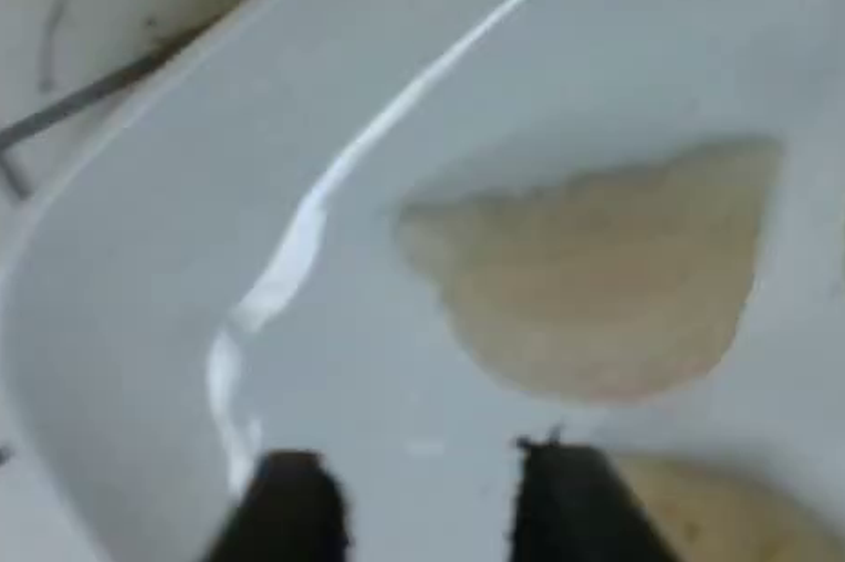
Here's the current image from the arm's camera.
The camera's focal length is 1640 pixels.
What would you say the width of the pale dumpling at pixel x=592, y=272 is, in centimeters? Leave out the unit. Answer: 3.9
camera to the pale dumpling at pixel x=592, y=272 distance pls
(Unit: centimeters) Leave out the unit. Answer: 20.2
